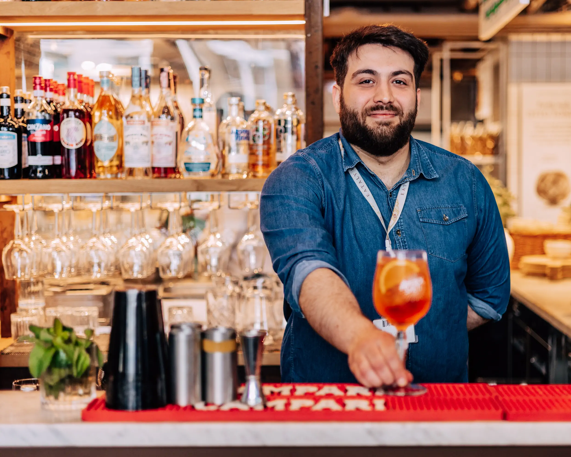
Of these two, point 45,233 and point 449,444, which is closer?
point 449,444

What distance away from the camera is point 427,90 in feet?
19.8

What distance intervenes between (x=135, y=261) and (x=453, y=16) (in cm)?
334

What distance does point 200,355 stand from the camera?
1.15m

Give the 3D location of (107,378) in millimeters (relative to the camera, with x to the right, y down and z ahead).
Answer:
(-311, 261, 1163)

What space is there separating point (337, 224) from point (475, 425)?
0.72 metres

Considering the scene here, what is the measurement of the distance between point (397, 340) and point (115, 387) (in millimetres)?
500

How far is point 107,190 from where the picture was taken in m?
2.05

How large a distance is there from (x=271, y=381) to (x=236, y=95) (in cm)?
109

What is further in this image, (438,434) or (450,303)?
(450,303)

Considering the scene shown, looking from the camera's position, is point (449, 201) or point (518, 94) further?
point (518, 94)

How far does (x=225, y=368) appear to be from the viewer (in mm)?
1142

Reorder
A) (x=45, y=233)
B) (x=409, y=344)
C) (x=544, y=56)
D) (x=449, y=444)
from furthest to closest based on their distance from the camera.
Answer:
(x=544, y=56), (x=45, y=233), (x=409, y=344), (x=449, y=444)

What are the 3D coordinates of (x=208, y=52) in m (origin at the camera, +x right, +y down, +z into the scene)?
(-0.30, -0.68, 2.58)

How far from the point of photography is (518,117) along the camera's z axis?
5.11 metres

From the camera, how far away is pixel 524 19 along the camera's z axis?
439 centimetres

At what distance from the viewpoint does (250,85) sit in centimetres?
259

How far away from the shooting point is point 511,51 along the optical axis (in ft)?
16.7

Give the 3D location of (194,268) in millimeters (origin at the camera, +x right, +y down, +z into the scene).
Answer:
(-363, 161, 2653)

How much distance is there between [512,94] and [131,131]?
151 inches

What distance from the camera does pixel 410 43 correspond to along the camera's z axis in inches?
67.6

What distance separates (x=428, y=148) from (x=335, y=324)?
80cm

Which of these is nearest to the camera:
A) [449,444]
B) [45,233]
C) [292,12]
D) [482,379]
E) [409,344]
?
[449,444]
